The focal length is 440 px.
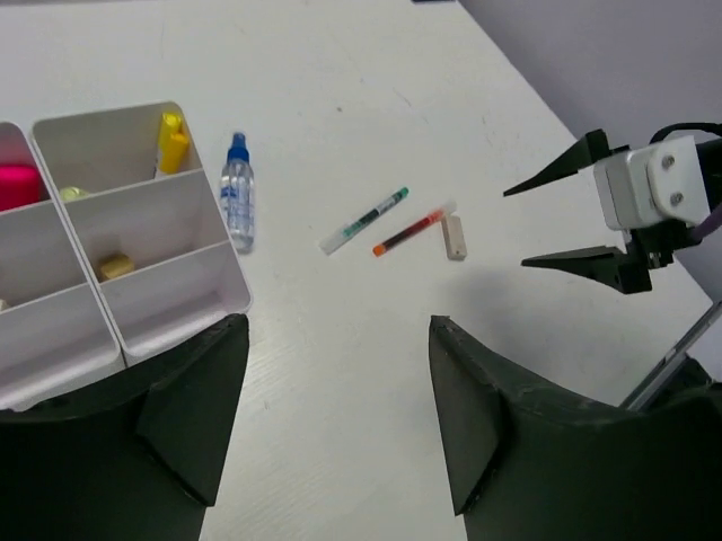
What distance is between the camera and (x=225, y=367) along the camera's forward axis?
0.124 m

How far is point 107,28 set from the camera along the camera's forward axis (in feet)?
1.617

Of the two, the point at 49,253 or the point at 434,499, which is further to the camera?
the point at 434,499

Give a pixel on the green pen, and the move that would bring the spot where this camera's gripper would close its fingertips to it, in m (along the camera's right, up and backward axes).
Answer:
(363, 220), offset (0.018, 0.077, -0.339)

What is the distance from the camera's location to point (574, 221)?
2.056 ft

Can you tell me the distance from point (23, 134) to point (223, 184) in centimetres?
18.3

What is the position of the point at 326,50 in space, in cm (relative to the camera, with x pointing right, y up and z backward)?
(-3.6, 31.0, -60.6)

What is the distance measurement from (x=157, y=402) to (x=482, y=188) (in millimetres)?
565

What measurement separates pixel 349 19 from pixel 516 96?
0.962 feet

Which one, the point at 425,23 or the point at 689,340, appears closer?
the point at 689,340

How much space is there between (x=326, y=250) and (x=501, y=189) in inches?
11.18

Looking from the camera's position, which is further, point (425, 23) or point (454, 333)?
point (425, 23)

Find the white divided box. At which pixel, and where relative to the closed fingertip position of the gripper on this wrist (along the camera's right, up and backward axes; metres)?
[182, 306], offset (-0.141, -0.010, -0.231)

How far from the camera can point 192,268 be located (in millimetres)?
331

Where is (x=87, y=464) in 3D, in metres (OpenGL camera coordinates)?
(-0.037, -0.027, -0.061)

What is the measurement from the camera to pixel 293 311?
1.379ft

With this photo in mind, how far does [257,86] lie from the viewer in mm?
533

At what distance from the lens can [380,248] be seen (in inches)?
18.97

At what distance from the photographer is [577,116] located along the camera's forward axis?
75.7cm
